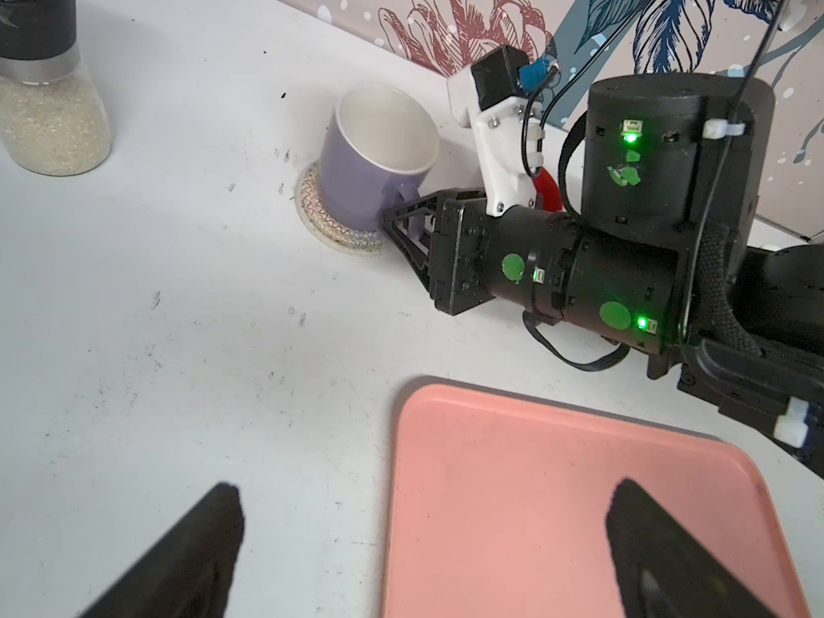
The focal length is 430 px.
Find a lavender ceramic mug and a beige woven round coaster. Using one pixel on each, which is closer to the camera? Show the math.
Lavender ceramic mug: pixel (375, 165), depth ≈ 31.0 cm
Beige woven round coaster: pixel (336, 229), depth ≈ 37.3 cm
Comparison: 31.0 < 37.3
Closer to the camera: lavender ceramic mug
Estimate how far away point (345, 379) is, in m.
0.320
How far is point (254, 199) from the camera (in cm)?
36.3
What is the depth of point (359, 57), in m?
0.513
